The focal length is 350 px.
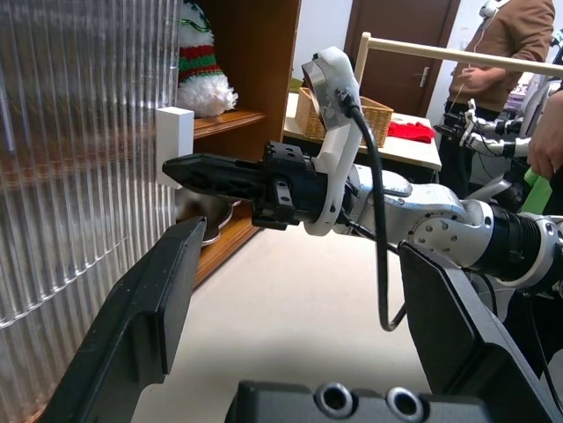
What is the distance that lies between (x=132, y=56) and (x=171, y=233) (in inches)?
6.25

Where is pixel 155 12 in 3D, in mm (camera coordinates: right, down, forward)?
(-77, -121, 209)

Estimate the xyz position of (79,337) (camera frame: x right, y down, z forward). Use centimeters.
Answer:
(-13.1, 8.2, 22.4)

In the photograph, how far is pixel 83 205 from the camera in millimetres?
200

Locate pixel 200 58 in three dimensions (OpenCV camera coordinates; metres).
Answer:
(-0.079, -0.150, 0.336)

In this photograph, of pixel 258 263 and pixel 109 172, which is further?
pixel 258 263

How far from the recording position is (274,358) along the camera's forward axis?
1.015ft

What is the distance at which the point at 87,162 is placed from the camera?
7.63 inches

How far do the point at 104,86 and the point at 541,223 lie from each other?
1.058ft

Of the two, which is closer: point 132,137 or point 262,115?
point 132,137

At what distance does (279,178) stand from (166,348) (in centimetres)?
17.4

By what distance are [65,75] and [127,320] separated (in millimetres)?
154

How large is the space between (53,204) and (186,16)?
22.8cm

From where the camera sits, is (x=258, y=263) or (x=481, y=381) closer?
(x=481, y=381)

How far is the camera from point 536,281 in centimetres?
27.0

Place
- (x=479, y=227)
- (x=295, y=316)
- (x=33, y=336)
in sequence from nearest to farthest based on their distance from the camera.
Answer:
(x=33, y=336)
(x=479, y=227)
(x=295, y=316)

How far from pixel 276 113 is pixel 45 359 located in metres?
0.351

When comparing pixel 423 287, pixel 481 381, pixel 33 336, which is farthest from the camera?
pixel 33 336

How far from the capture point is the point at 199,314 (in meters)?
0.349

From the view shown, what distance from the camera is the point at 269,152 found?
25.0cm

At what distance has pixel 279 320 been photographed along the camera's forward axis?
13.98 inches

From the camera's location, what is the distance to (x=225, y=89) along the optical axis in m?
0.351

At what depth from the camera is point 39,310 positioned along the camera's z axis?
0.625 feet
